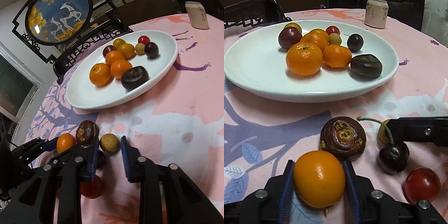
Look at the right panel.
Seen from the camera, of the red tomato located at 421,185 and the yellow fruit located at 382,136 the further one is the yellow fruit.
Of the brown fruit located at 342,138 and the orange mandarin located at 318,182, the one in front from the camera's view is the orange mandarin.
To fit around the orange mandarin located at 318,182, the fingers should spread 3.5 centimetres.
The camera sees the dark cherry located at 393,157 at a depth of 11.3 centimetres.
